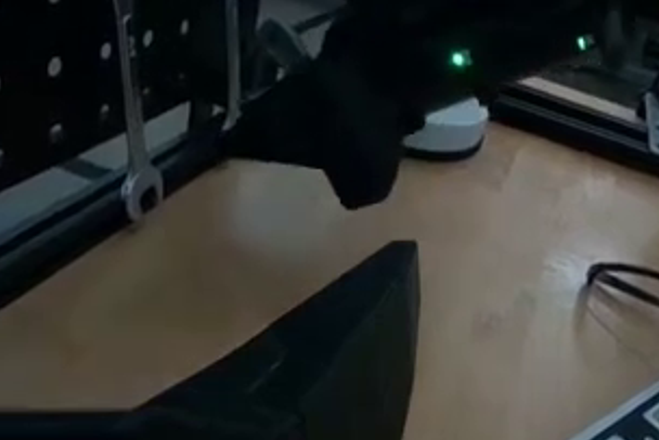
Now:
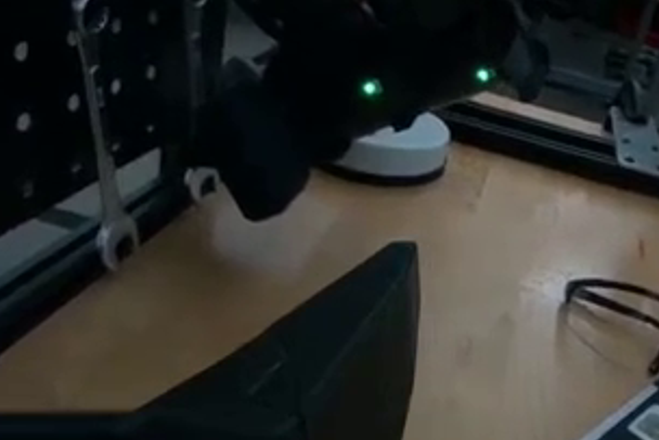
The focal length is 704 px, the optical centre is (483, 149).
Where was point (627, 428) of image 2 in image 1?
[642, 416]
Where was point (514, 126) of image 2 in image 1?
[550, 107]
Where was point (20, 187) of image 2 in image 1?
[48, 131]
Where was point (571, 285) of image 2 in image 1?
[594, 268]
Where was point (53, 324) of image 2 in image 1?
[74, 270]
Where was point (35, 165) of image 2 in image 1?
[64, 110]
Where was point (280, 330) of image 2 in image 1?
on the gripper
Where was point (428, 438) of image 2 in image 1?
[438, 411]
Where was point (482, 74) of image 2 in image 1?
moved
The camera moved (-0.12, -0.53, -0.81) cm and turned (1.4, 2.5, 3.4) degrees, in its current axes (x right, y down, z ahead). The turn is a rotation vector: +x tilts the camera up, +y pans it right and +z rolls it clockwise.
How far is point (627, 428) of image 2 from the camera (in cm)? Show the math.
Match in image 1: (642, 416)
Lens distortion: small
With the camera's turn undone = (642, 416) rotated by (-1.4, -2.5, -3.4) degrees = (627, 424)
Disparity in y = 424 − 428 = -4 px, too small to triangulate
Estimated depth ≈ 32.8 cm
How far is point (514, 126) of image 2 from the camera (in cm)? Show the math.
Match in image 1: (550, 107)
Lens distortion: small
With the camera's turn undone = (550, 107) rotated by (-1.4, -2.5, -3.4) degrees = (517, 121)
Disparity in y = 121 − 126 = -5 px, too small to triangulate
Estimated depth ≈ 69.3 cm
